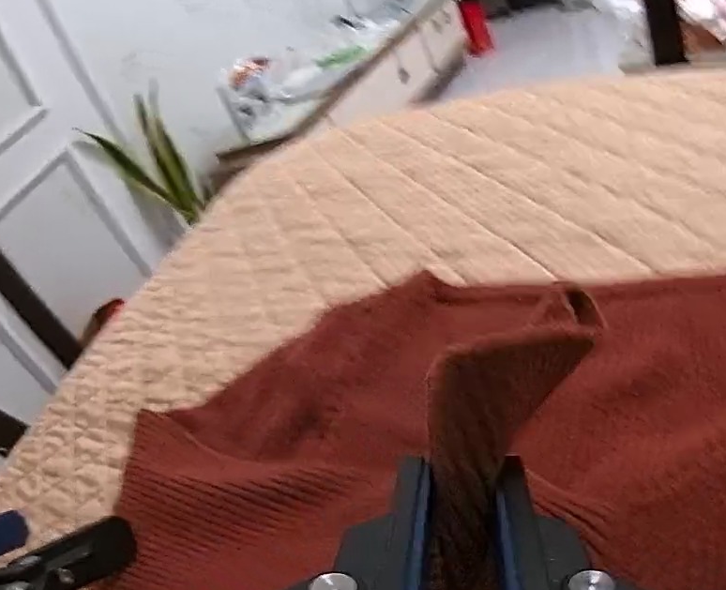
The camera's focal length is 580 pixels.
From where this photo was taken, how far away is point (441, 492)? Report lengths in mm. About 100 mm.
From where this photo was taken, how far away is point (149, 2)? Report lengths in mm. About 1560 mm.
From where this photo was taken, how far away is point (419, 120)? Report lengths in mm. About 439 mm.
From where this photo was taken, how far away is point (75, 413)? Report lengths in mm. About 330 mm.
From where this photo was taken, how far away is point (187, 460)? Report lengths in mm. About 209 mm.
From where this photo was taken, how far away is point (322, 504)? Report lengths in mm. About 175 mm.
